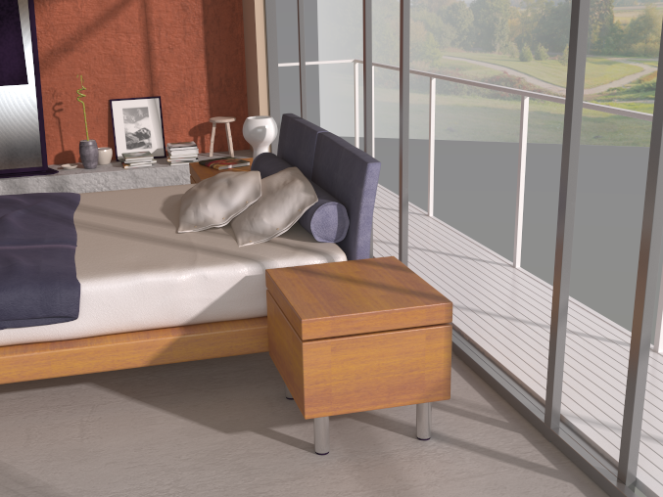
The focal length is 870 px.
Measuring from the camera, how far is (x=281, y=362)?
3435mm

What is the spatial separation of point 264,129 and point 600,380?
8.98ft

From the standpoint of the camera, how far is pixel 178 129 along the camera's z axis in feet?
26.4

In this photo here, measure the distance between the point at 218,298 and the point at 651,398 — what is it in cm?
178

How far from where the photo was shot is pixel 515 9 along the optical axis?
23.0 m

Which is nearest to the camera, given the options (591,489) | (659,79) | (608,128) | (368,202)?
(659,79)

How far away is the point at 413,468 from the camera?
123 inches

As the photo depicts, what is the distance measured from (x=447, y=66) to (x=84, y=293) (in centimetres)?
2164

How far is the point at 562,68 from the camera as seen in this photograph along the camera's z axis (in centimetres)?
2295

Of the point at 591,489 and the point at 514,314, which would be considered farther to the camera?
the point at 514,314

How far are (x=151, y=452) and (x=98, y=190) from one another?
4.57 metres

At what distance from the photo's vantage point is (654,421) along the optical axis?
10.8 feet

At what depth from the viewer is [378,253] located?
5.50m

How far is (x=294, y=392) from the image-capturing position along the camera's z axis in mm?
3247

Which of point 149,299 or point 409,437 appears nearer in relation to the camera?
point 409,437

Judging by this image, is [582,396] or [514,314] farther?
[514,314]

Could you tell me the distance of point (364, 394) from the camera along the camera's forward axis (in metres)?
3.15

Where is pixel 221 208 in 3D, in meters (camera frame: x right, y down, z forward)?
(-0.54, -0.19, 4.26)

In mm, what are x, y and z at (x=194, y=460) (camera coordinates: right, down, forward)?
(-512, 793, 3187)

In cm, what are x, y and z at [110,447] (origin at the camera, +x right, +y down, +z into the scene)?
(-86, 77, 329)

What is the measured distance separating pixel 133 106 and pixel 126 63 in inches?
15.0

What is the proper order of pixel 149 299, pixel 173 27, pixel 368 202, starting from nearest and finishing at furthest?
pixel 149 299
pixel 368 202
pixel 173 27

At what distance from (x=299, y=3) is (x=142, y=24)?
1.90 metres
